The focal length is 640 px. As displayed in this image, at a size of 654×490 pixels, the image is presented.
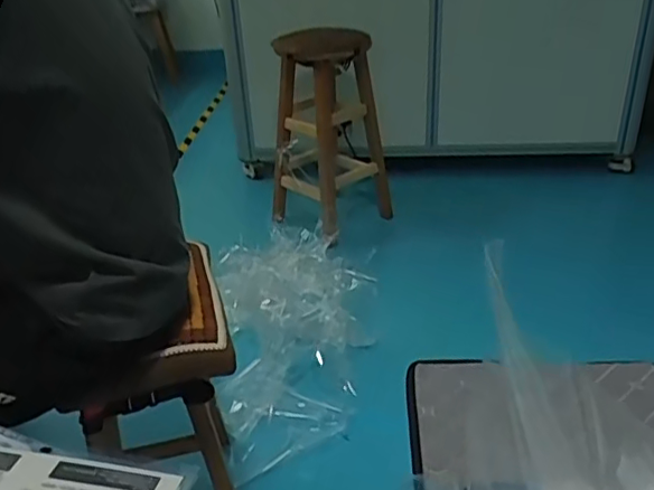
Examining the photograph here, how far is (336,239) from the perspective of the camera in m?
1.957

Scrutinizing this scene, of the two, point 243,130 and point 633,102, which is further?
point 243,130

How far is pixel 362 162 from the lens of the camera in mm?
2120

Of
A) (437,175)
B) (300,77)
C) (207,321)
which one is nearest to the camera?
(207,321)

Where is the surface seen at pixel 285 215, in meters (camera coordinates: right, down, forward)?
(-0.141, -0.100, 2.151)

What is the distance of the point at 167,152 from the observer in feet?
2.761

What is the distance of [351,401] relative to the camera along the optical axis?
58.24 inches

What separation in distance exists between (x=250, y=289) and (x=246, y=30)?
95.1 cm

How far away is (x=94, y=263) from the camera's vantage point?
0.761m

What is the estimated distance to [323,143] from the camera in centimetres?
190.9

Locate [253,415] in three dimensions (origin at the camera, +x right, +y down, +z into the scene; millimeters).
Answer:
(-161, 374, 1402)

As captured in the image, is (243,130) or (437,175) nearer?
(437,175)

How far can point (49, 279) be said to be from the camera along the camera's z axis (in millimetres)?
744

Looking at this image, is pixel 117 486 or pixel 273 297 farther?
pixel 273 297

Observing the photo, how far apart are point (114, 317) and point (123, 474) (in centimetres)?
26.2

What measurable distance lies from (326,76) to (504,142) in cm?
69.5

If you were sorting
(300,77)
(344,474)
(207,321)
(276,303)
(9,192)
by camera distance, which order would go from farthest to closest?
(300,77), (276,303), (344,474), (207,321), (9,192)

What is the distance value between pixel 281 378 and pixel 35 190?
3.049 feet

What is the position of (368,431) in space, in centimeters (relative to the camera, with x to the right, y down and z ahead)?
(9.3, 41.5, 142.5)

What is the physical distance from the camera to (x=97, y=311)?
774 millimetres

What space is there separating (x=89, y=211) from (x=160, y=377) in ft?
0.893

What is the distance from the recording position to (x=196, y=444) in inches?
41.91

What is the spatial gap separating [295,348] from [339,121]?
0.869 metres
